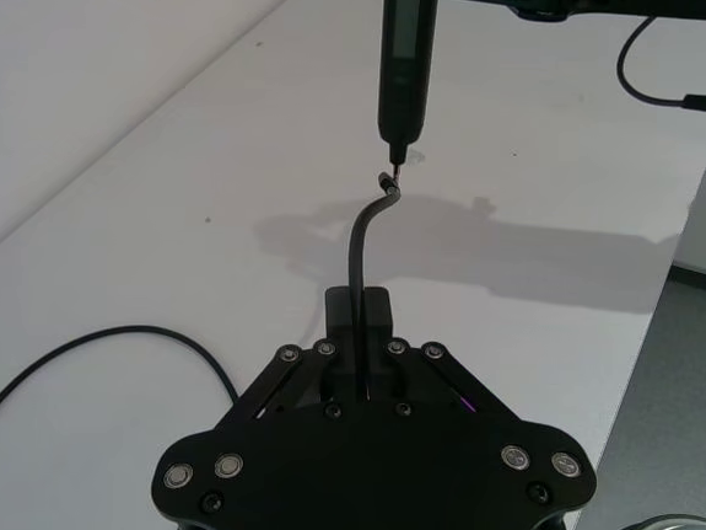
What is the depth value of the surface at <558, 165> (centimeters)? I'd say 44.7 centimeters.
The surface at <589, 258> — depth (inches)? Its depth is about 15.2 inches.
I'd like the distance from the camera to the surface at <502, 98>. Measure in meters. Approximately 0.510 meters.
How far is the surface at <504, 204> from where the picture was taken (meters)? Close to 0.423 meters.
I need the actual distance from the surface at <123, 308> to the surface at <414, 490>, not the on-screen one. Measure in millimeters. Estimated: 373 millimeters.
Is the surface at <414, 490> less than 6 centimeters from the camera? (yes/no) No
